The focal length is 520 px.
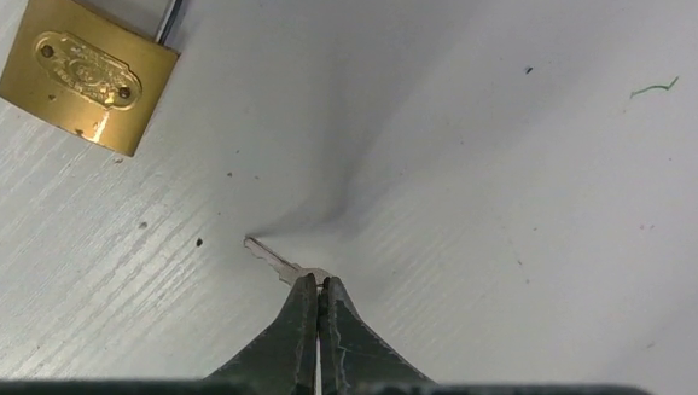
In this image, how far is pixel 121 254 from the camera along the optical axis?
0.519 feet

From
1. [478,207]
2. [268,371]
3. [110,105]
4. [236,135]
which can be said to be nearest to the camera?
[268,371]

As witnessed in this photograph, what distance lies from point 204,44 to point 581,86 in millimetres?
118

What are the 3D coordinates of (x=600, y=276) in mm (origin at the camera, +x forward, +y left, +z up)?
(200, -95, -30)

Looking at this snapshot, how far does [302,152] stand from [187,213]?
0.131 feet

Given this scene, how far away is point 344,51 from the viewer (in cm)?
15.4

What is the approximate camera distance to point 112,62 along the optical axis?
0.130 m

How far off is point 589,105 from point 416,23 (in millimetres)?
66

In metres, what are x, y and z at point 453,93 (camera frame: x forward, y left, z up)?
(0.165, -0.032, 0.032)

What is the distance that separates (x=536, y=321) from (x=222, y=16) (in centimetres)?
15.5

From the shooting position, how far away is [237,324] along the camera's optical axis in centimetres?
17.4

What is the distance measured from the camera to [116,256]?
15.8cm

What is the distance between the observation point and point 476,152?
6.80 inches

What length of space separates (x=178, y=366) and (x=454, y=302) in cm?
10.1

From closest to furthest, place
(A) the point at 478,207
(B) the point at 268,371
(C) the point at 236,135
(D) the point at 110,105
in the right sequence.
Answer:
(B) the point at 268,371 < (D) the point at 110,105 < (C) the point at 236,135 < (A) the point at 478,207

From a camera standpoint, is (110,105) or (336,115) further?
(336,115)

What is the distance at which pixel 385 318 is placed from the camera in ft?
0.609

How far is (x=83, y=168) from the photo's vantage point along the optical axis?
0.486 feet

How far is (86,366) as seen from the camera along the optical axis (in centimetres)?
16.7

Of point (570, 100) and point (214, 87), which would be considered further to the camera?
point (570, 100)

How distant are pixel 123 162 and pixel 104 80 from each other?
0.091ft

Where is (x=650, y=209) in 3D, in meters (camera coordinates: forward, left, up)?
(0.195, -0.110, -0.005)

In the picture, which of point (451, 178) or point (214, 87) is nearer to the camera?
point (214, 87)
